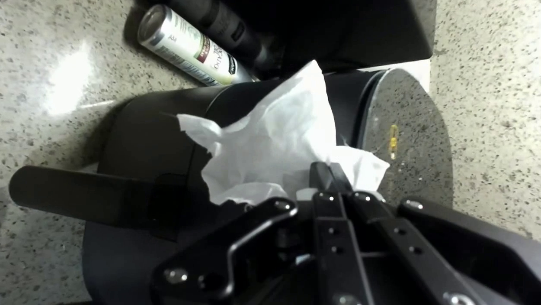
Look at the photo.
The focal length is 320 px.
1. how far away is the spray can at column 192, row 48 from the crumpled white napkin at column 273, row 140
25.5 cm.
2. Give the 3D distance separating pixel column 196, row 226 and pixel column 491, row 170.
35.4 cm.
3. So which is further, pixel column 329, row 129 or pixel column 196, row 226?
Pixel column 196, row 226.
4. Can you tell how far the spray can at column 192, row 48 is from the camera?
37.9 cm.
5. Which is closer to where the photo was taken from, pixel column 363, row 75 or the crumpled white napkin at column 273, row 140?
The crumpled white napkin at column 273, row 140.
